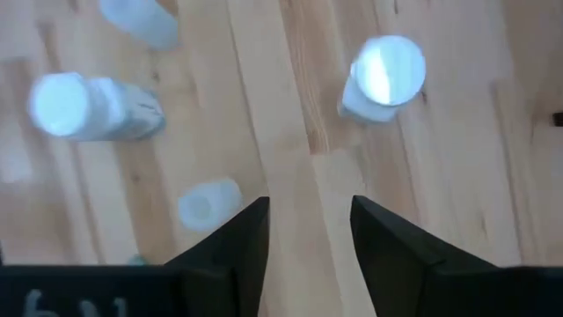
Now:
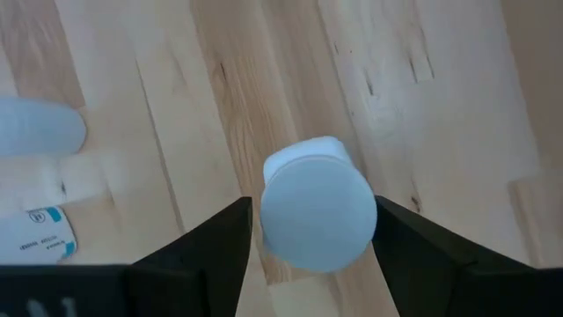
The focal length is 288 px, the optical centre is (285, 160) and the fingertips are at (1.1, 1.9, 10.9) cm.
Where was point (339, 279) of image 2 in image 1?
[364, 151]
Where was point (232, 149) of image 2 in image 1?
[292, 52]
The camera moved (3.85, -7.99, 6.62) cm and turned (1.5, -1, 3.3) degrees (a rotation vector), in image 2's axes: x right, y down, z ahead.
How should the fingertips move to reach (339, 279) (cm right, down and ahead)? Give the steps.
Match in image 1: (364, 151)
Lens distortion: small
Corrected for the turn = (364, 151) rotated by (-1.5, 1, -3.3) degrees = (369, 154)
Shift in y = 154 - 279 = -125 px
Pixels from centre = 154 - 160 = -6 px
Depth = (focal length · move down - pixels from centre · move ahead) / shift = (288 · (-7.99) - (-6) · 6.62) / (-125) = (-2301.12 - (-39.72)) / (-125) = -2261.4 / (-125) = 18.1 cm
Right of the camera = (x - centre x) · depth / focal length = (339 - 285) · 18.1 / 288 = 3.4 cm
Down from the camera = (y - centre y) · depth / focal length = (279 - 160) · 18.1 / 288 = 7.5 cm
From the fingertips = (right, down, depth) - fingertips = (3.4, 7.5, 18.1) - (1.1, 1.9, 10.9) = (2.3, 5.6, 7.2) cm
Between the fingers? no
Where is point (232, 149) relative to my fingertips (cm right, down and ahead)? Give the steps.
Match in image 1: (292, 52)
Lens distortion: small
Corrected for the turn = (292, 52) rotated by (-1.5, 1, -3.3) degrees = (291, 60)
Shift in y = 60 - 149 = -89 px
Pixels from centre = 60 - 160 = -100 px
Depth = (focal length · move down - pixels from centre · move ahead) / shift = (288 · (-7.99) - (-100) · 6.62) / (-89) = (-2301.12 - (-662)) / (-89) = -1639.12 / (-89) = 18.4 cm
Right of the camera = (x - centre x) · depth / focal length = (232 - 285) · 18.4 / 288 = -3.4 cm
Down from the camera = (y - centre y) · depth / focal length = (149 - 160) · 18.4 / 288 = -0.7 cm
From the fingertips = (right, down, depth) - fingertips = (-3.4, -0.7, 18.4) - (1.1, 1.9, 10.9) = (-4.5, -2.6, 7.5) cm
Between the fingers? no
